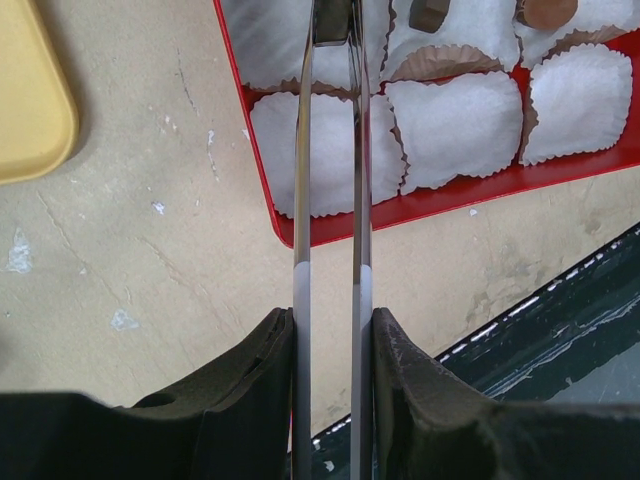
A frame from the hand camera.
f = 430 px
In camera coordinates, the spot at [10, 53] has a depth of 229mm.
Of the spot at [345, 374] and the spot at [378, 64], the camera is closer to the spot at [378, 64].
Of the two, the spot at [639, 49] and the spot at [595, 253], the farther is the spot at [595, 253].
The distance of the spot at [595, 253] from the spot at [378, 192] is about 204mm.
From where the picture was taken, the spot at [378, 192] is about 269mm away.
The distance from the camera to the spot at [21, 49] comes out to 229mm.
